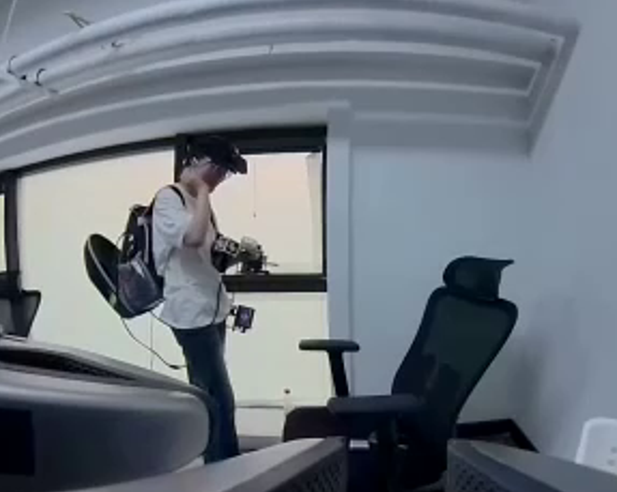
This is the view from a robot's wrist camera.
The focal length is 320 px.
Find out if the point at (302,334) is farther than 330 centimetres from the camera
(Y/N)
N.
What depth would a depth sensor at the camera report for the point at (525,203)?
140 centimetres.
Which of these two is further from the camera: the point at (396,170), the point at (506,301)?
The point at (396,170).
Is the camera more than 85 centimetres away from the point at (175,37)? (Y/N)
Y.
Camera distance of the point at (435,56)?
140 centimetres.
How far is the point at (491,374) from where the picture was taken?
144 centimetres.
